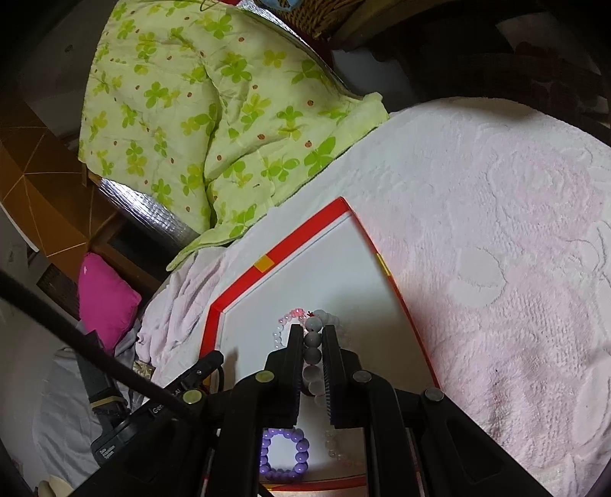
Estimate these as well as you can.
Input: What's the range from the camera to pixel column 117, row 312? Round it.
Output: 64 centimetres
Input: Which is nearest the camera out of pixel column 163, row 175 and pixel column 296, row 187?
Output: pixel column 296, row 187
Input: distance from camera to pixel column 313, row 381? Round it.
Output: 12 centimetres
